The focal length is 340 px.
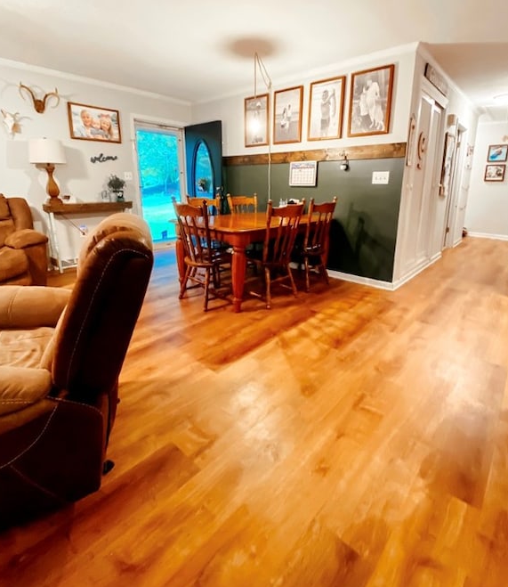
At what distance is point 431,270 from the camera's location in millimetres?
4574

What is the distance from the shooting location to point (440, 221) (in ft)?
17.0

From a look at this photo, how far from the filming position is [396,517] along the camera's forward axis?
1.18m

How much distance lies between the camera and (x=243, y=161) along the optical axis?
503 centimetres

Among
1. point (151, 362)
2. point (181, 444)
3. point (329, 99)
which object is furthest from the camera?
point (329, 99)

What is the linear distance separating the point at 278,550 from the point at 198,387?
38.8 inches

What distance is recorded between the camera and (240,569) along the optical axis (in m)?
1.02

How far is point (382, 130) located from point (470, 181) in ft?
15.6

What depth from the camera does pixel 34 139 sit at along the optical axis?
4071mm

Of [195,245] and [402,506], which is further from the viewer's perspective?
[195,245]

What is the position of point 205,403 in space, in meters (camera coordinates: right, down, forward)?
(-0.26, 0.59, 1.80)

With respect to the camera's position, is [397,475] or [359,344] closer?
[397,475]

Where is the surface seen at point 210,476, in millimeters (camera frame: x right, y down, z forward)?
(-175, 736, 1349)

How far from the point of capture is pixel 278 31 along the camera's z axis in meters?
3.01

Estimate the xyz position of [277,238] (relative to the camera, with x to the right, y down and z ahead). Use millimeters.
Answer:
(212, -496, 3074)

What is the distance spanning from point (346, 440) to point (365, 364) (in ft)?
2.41

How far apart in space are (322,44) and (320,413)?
3363 mm

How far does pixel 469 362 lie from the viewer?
2.22m

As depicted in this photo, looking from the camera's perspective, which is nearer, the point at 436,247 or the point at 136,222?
the point at 136,222

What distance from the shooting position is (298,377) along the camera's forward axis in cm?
204

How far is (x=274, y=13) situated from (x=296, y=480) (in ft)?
10.6

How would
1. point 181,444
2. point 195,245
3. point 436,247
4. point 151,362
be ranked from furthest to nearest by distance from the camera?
point 436,247 → point 195,245 → point 151,362 → point 181,444

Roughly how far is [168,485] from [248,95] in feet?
16.2
